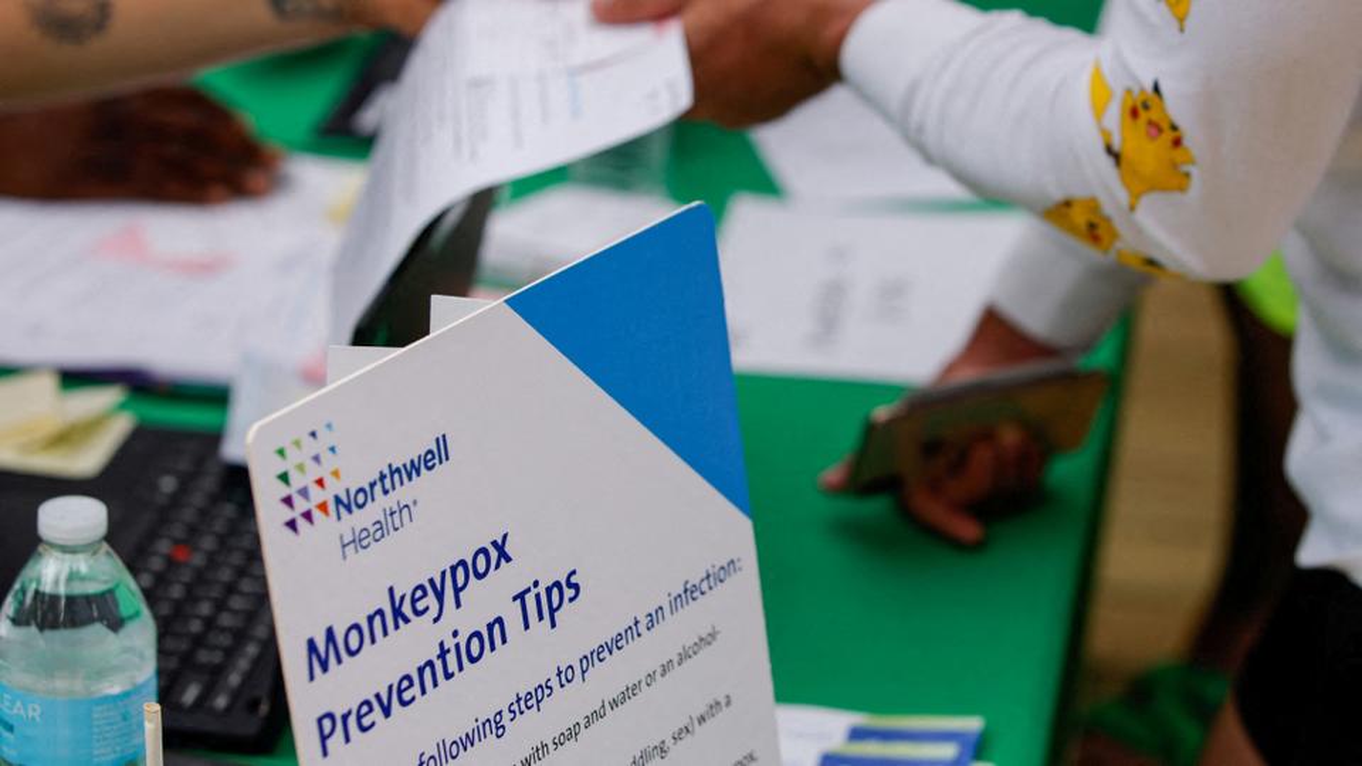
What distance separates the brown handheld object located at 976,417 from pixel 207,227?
~1.8 feet.

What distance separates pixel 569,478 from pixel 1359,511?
~1.4 feet.

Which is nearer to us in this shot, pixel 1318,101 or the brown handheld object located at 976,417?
Pixel 1318,101.

